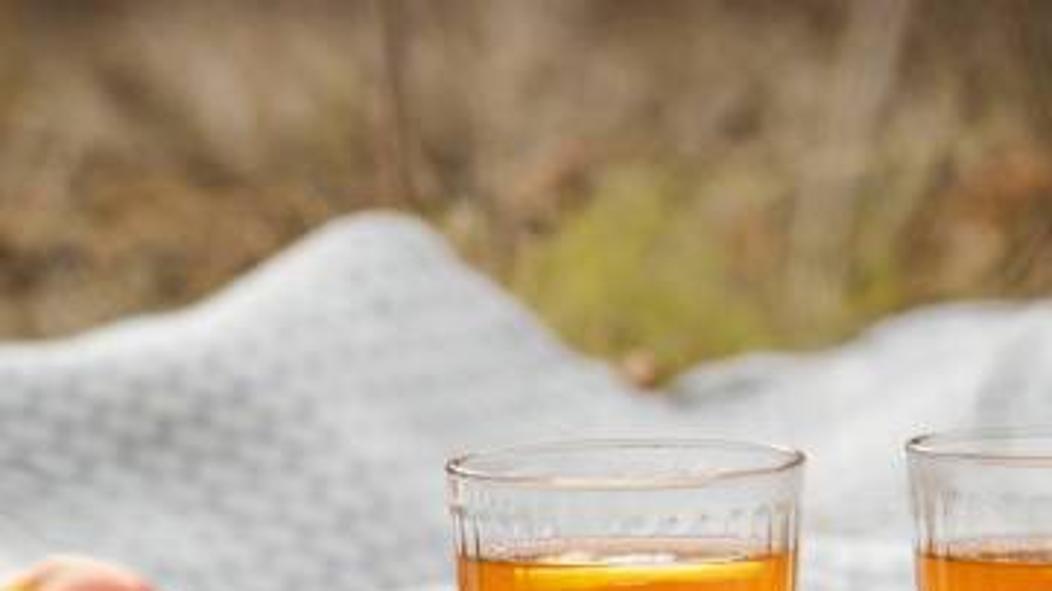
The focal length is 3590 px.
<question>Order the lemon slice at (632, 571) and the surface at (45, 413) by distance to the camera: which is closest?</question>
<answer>The lemon slice at (632, 571)</answer>
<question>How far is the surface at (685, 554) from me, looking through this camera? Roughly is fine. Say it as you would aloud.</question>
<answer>Eighty-two centimetres</answer>
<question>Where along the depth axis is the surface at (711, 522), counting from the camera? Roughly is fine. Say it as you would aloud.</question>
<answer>Eighty-two centimetres</answer>
